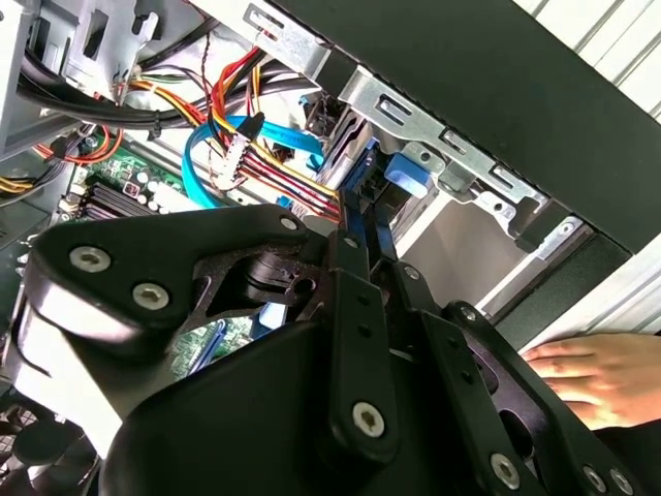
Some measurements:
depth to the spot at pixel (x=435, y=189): 16.5 cm
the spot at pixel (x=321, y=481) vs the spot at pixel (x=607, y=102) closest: the spot at pixel (x=321, y=481)
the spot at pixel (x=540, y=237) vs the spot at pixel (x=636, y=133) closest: the spot at pixel (x=636, y=133)
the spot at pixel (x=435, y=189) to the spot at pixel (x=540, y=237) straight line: 4.3 cm
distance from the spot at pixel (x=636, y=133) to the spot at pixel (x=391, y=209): 8.3 cm
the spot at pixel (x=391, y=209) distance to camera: 16.4 cm
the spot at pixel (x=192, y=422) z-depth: 6.0 cm
